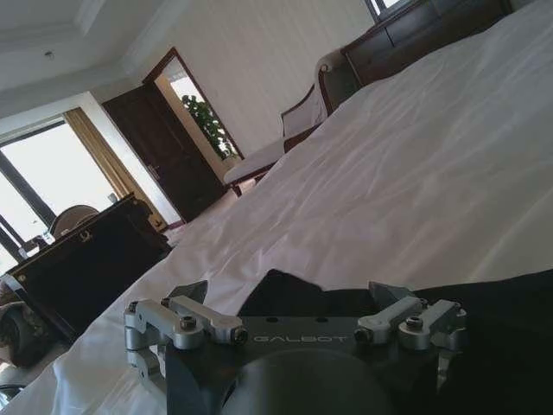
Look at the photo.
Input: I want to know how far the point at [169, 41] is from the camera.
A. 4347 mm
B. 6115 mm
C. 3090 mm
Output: A
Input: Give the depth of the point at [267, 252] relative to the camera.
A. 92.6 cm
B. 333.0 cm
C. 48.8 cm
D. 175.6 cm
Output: C
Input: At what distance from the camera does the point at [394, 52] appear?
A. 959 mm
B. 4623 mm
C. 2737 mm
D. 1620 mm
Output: C
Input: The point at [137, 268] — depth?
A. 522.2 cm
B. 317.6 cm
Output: B
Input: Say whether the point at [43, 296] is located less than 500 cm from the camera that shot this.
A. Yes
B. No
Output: A
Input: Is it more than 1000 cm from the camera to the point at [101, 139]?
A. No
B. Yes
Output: A
